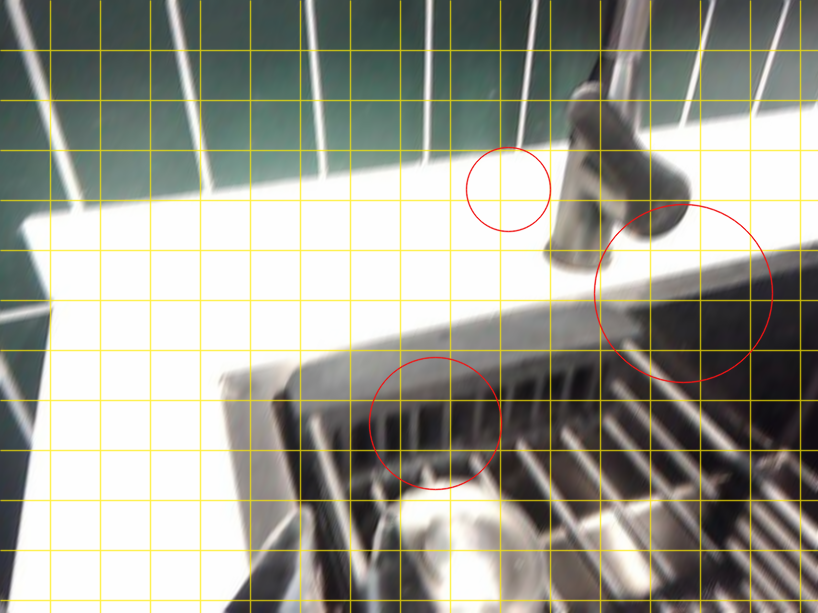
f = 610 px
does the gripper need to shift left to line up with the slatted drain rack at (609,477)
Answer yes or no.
no
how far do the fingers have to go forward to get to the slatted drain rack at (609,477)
21.3 cm
